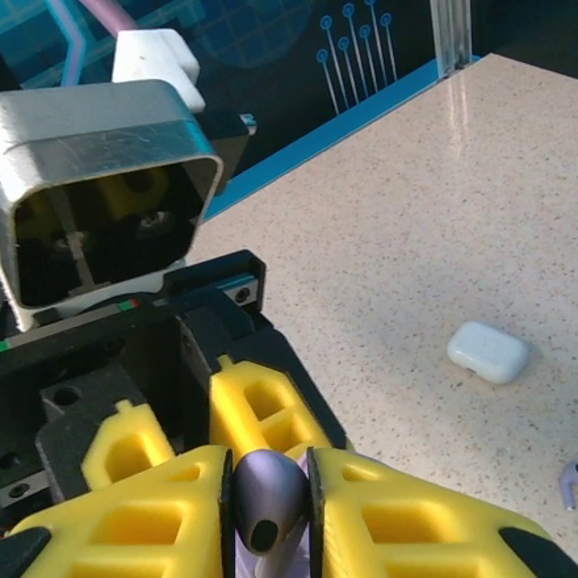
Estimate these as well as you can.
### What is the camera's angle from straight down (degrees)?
around 45°

